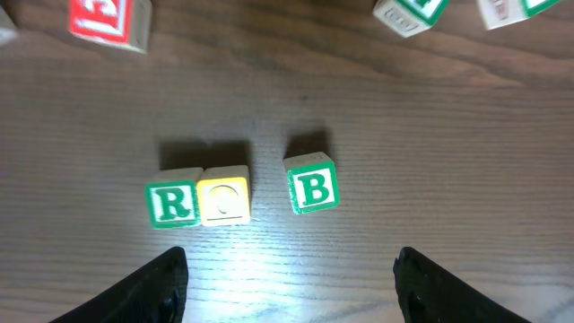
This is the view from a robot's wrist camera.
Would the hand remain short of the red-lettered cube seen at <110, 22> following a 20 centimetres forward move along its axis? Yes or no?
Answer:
no
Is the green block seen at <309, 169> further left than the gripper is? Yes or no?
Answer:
no
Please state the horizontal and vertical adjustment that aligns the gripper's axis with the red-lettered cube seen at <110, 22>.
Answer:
The alignment correction needed for the red-lettered cube seen at <110, 22> in the end effector's frame is 9.2 centimetres left and 7.1 centimetres up.
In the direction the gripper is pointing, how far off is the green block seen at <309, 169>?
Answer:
Estimated 8.8 centimetres.
